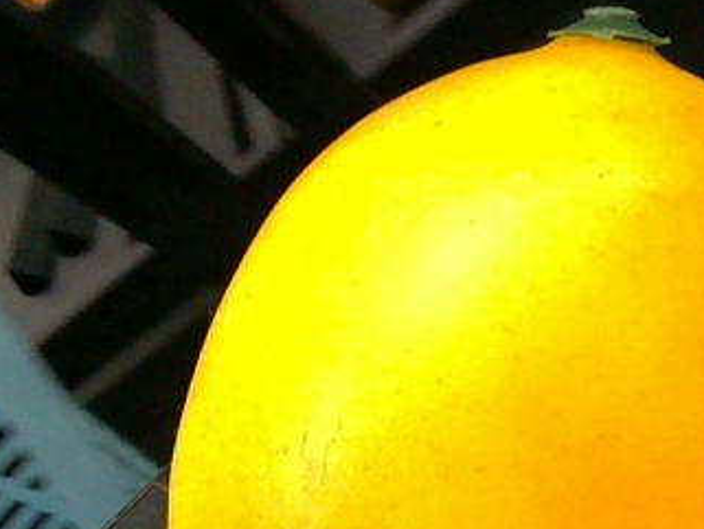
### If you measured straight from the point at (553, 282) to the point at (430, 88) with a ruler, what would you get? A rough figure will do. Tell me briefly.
Estimated: 1in.

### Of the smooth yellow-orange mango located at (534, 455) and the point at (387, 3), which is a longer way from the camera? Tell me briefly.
The point at (387, 3) lies farther out.

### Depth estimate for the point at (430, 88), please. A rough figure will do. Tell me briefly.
Close to 3in.

